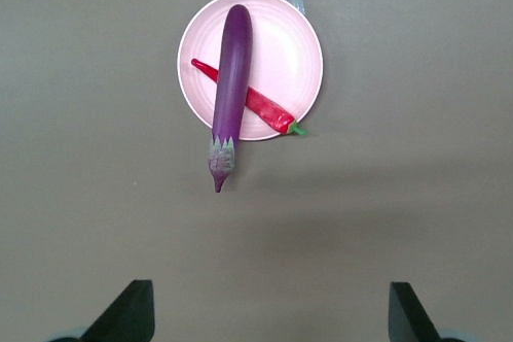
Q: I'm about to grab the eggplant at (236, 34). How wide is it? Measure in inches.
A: 1.4 in wide.
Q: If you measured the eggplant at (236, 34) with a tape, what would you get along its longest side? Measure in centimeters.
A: Roughly 24.9 cm at its longest.
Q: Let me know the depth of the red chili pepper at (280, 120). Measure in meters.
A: It's roughly 0.538 m from the lens.
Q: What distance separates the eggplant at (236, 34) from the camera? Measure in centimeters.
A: The eggplant at (236, 34) sits about 50.8 cm away.
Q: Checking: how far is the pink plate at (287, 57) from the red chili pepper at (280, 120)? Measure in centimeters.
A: Close to 8.7 cm.
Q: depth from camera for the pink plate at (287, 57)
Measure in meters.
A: The pink plate at (287, 57) sits about 0.547 m away.
